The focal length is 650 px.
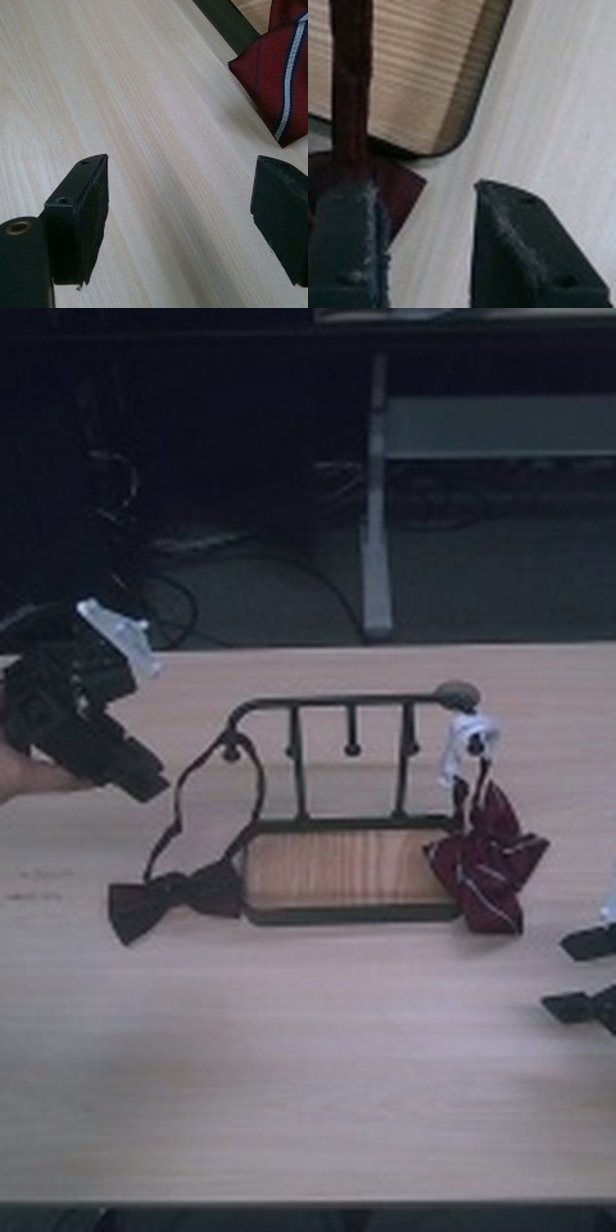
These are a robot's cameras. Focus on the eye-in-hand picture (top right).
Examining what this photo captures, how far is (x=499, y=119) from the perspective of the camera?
1.011 ft

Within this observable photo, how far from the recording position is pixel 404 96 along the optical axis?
0.29 meters

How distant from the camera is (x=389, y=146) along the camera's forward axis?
27.4 centimetres

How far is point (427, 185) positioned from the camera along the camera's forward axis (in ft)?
0.97

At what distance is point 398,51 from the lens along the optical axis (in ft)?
0.97

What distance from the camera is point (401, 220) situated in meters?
0.28

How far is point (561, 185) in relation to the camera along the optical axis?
30.7 centimetres

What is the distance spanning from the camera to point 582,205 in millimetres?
307

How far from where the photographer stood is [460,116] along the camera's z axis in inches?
11.61
